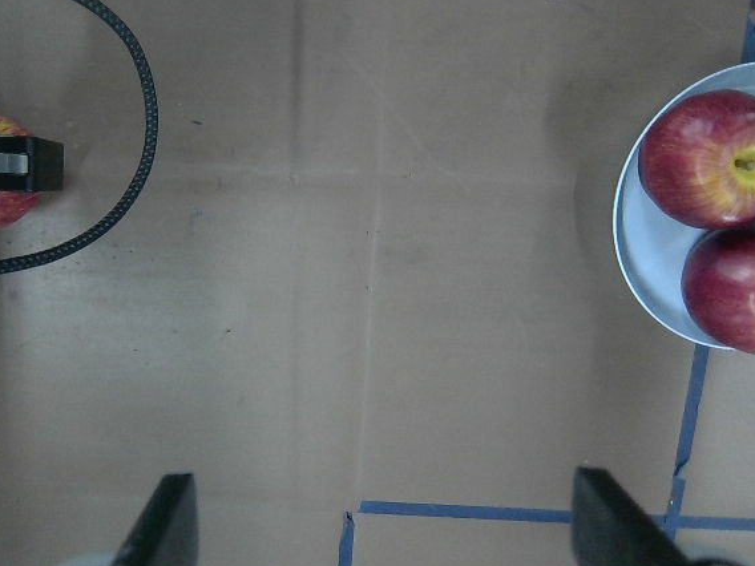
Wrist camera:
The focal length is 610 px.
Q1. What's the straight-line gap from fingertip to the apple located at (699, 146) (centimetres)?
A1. About 28.2cm

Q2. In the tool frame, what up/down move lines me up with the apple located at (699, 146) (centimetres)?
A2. Up by 10.5cm

